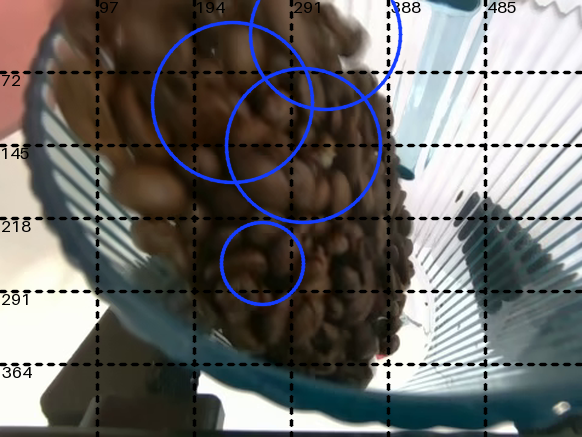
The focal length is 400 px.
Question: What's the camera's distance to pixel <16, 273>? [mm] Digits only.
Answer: 194

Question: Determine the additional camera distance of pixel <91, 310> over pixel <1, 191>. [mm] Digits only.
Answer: 87

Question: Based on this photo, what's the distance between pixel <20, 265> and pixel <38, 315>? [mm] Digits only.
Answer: 37

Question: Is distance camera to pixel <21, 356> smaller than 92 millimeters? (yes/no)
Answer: No.

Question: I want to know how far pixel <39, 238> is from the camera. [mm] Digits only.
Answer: 200

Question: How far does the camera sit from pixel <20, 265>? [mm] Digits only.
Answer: 194

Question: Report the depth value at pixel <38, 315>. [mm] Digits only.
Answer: 216

